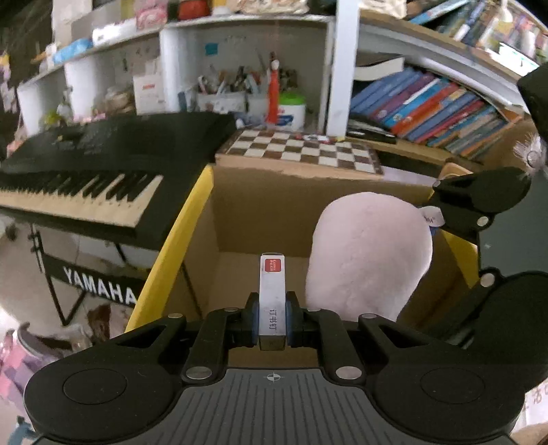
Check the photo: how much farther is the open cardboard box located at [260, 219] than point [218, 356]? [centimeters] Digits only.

20.6

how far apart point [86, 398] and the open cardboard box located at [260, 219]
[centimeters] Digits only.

24.1

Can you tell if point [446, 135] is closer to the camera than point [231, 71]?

Yes.

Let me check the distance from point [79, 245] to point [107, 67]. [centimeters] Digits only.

84.8

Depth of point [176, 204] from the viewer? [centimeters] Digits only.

35.4

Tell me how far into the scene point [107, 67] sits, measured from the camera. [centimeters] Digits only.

62.5

